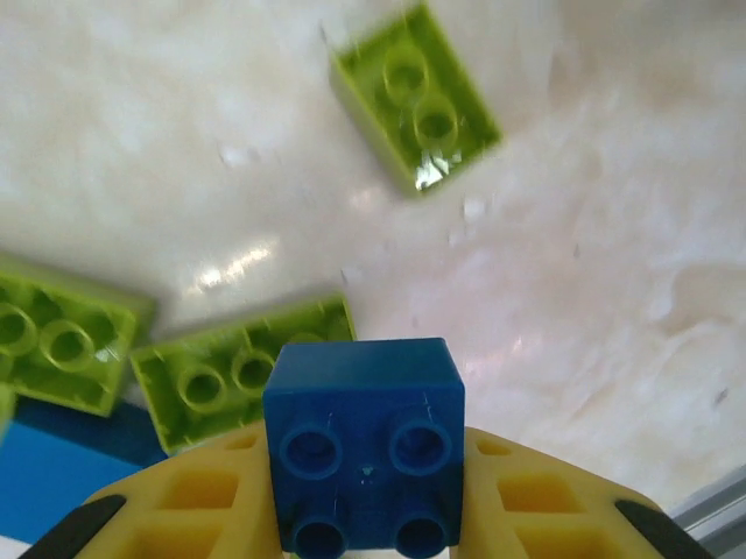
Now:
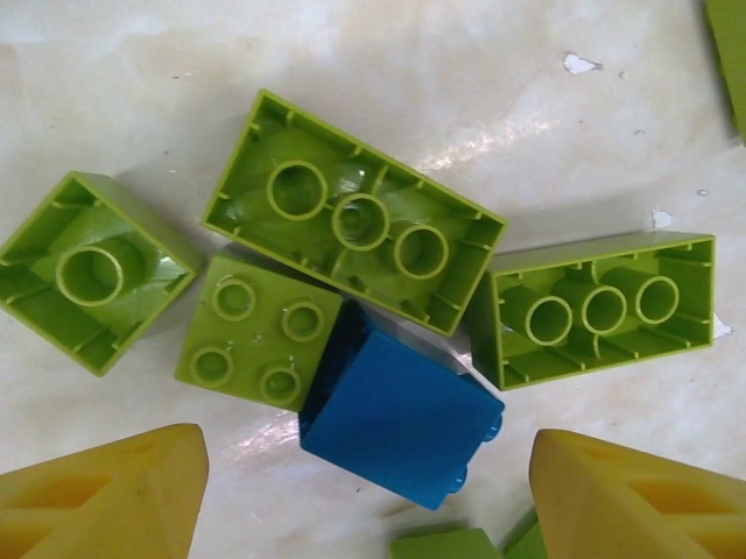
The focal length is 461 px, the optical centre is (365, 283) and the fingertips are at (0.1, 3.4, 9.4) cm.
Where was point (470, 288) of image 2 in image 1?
[114, 372]
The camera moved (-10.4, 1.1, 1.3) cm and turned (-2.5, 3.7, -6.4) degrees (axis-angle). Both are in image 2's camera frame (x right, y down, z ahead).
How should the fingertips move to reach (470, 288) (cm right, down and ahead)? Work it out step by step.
Match in image 1: (114, 372)
Lens distortion: small
Corrected for the turn = (114, 372) rotated by (2.5, -3.7, 6.4) degrees = (68, 323)
Parallax in x = 68 − 470 = -402 px
Pixels from centre = 68 − 365 = -297 px
Depth = (focal length × move right − pixels from centre × move ahead) ÷ parallax = (461 × (-10.4) − (-297) × 1.3) ÷ (-402) = (-4794.4 − (-386.1)) ÷ (-402) = -4408.3 ÷ (-402) = 11.0 cm
Right of the camera = (x − centre x) × depth ÷ focal length = (470 − 365) × 11.0 ÷ 461 = 2.5 cm
Down from the camera = (y − centre y) × depth ÷ focal length = (288 − 283) × 11.0 ÷ 461 = 0.1 cm
Offset = (right, down, depth) − fingertips = (2.5, 0.1, 11.0) − (0.1, 3.4, 9.4) = (2.4, -3.3, 1.6) cm
Between the fingers? no
